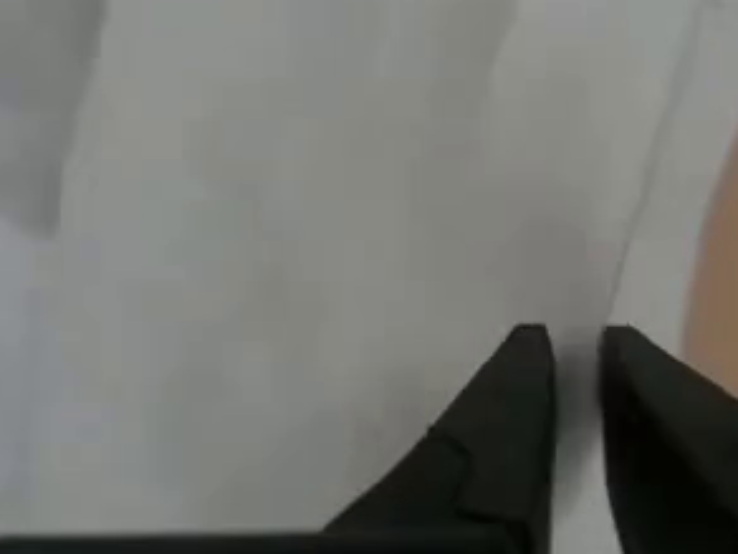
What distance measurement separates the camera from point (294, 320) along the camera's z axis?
0.599 feet

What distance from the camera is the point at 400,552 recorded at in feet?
0.120

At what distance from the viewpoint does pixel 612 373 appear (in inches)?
3.49

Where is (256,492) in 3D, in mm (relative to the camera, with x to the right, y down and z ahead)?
(-23, 45, 183)

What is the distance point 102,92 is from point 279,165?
0.123 ft

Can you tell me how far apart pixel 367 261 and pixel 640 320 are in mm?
88

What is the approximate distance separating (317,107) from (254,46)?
18 mm

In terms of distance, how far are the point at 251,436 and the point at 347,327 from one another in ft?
0.099

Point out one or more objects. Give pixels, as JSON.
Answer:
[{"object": "white cloth", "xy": [532, 271]}]

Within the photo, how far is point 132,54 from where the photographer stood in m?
0.173

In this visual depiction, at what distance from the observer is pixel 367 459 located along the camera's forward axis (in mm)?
186

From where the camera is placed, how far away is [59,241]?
0.180 metres

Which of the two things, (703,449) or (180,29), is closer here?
(703,449)

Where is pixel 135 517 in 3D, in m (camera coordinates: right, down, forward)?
(-0.047, 0.049, 0.183)

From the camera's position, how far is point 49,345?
0.182m

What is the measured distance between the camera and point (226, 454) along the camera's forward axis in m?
0.183

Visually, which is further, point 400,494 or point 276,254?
point 276,254
